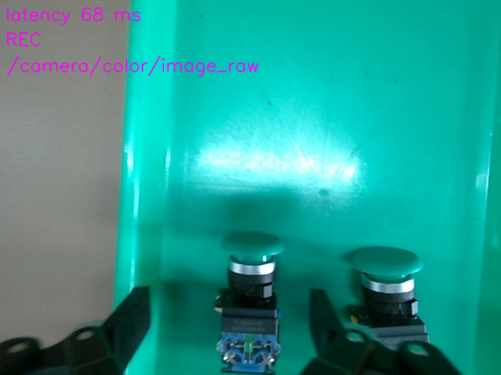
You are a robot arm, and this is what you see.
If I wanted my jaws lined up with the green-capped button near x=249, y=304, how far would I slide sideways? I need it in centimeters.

0.9 centimeters right

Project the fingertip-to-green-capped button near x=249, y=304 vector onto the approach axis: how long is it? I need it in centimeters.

1.1 centimeters

